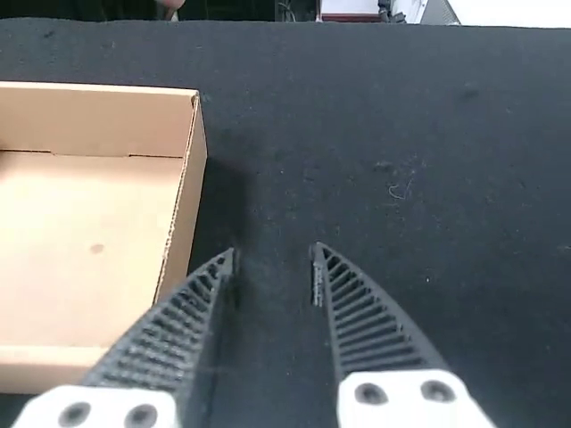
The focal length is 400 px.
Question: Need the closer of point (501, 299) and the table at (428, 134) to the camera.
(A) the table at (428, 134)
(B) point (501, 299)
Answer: B

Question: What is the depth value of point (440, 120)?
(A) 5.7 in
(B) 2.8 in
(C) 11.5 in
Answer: C

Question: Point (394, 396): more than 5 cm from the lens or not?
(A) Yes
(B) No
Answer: A

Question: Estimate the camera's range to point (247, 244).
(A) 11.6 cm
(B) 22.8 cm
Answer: B

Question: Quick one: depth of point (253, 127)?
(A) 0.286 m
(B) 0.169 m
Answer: A

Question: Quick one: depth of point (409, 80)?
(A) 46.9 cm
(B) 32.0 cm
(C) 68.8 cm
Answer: B

